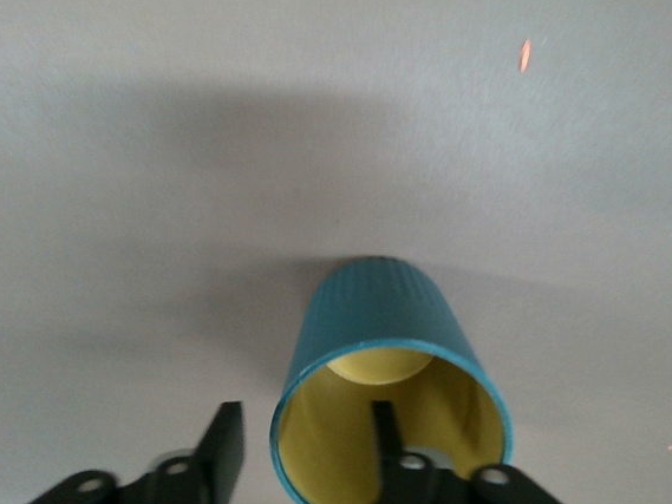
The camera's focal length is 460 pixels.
Tell me the distance from the viewpoint to the cup at x=380, y=315. Close to 6.2 inches.
